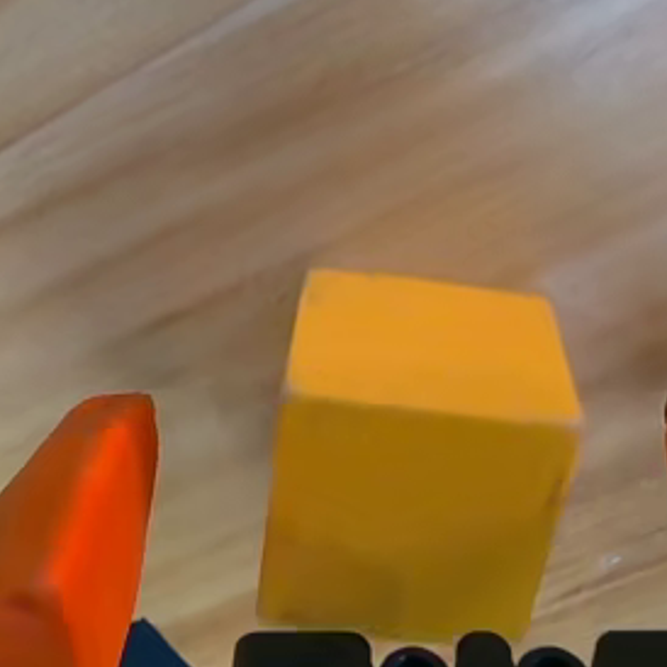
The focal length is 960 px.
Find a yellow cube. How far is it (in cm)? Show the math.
Position in the image: (432, 410)
Edges: (279, 442), (569, 477)
Size in the image = sqrt((569 - 279)**2 + (477 - 442)**2) = 292 px
True size ~ 3.6 cm
Depth = focal length * true size / size in the image = 960 * 3.6 / 292 = 11.8 cm
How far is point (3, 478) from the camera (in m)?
0.172
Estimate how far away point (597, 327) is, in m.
0.155
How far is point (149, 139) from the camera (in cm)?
14.0
